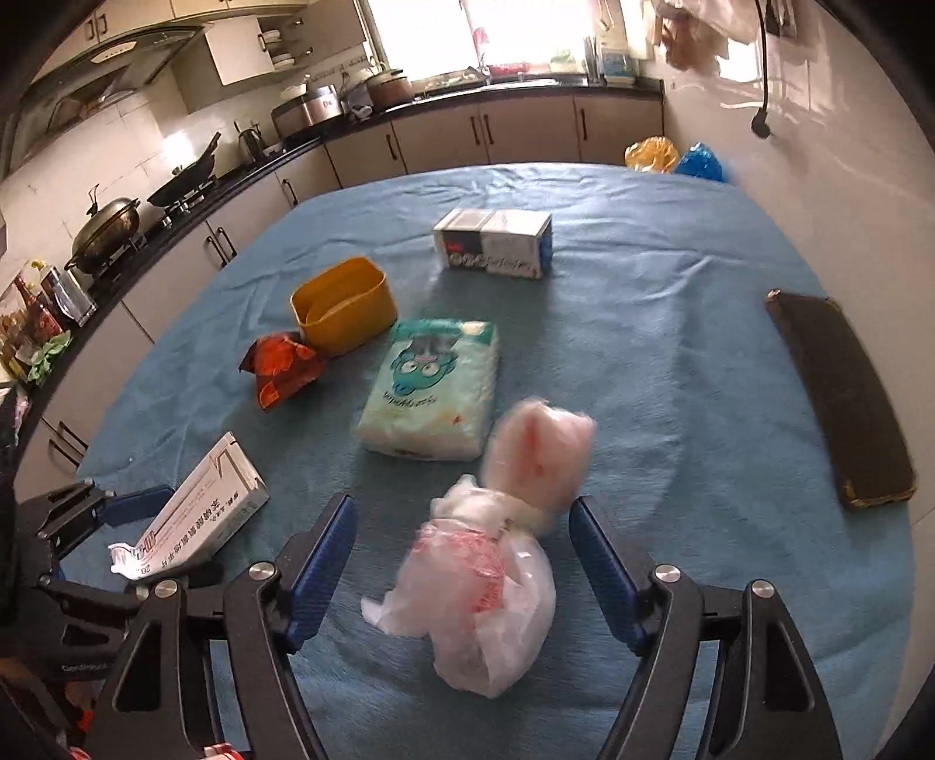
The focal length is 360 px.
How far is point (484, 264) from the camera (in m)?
0.23
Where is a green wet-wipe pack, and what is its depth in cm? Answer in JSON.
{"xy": [433, 386], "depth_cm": 15.9}
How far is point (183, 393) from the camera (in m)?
0.24
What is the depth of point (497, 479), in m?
0.12
